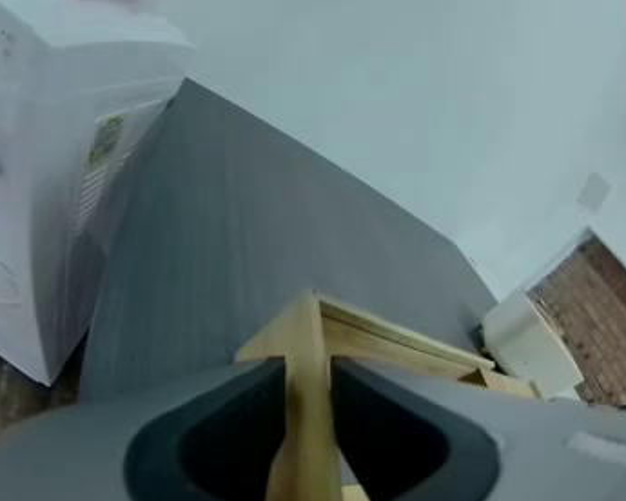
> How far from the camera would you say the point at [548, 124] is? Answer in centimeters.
It's 75.4 centimeters away.
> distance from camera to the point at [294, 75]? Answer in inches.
It's 19.2 inches away.
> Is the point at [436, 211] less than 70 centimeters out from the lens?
No.
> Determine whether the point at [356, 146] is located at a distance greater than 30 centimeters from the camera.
Yes.
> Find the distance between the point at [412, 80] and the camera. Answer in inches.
The camera is 21.8 inches from the point at [412, 80].
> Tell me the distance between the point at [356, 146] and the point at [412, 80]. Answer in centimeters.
I get 20.7 centimeters.
